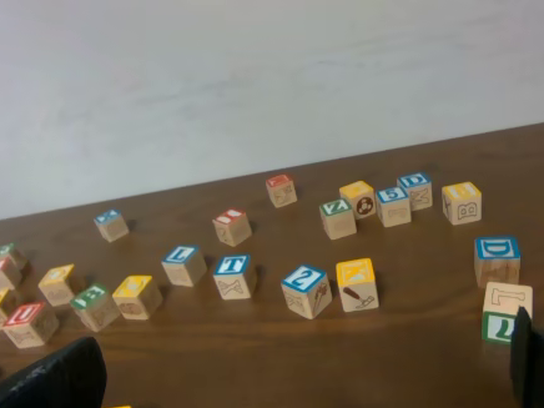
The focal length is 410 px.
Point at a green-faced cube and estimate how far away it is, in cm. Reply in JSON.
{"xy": [94, 305], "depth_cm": 37.8}
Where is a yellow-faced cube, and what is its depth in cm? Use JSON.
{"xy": [462, 197], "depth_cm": 40.0}
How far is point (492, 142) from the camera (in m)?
0.557
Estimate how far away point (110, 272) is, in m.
0.477
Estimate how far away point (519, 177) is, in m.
0.466
